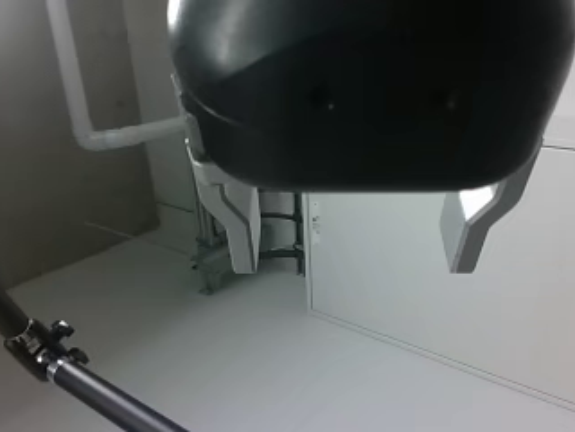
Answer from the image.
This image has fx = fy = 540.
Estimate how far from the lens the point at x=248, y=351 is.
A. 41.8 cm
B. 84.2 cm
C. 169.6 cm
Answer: C. 169.6 cm
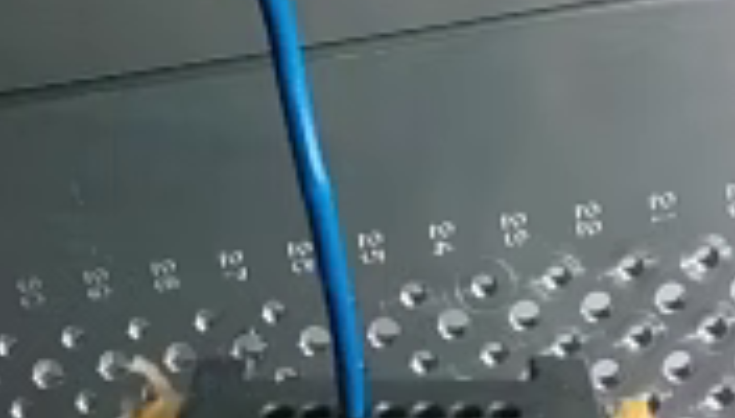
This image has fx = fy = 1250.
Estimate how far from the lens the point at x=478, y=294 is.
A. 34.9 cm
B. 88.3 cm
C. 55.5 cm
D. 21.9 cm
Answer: A. 34.9 cm
